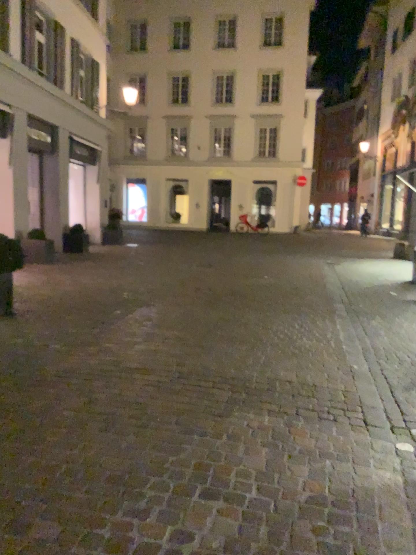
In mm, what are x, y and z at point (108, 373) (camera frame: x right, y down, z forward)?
(-786, 806, 3693)

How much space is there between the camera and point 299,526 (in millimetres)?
2031

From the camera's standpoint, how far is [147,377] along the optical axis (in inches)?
143

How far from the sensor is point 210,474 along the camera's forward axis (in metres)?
2.35

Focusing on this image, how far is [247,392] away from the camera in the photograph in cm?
341

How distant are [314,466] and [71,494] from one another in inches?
49.1

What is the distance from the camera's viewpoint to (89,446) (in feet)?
8.51

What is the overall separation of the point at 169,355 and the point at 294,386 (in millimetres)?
1159

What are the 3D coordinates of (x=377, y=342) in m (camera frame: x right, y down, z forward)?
(1.75, 0.73, 4.79)

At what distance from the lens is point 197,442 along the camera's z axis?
2.67 metres

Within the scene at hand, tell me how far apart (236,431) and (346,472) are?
2.22 feet

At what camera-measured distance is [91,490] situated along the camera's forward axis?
87.0 inches

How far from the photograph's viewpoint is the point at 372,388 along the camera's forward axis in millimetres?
3637

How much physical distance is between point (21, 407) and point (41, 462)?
741 millimetres

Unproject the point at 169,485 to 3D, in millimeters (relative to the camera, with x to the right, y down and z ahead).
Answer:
(-185, 1039, 2254)

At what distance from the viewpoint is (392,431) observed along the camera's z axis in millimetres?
2939
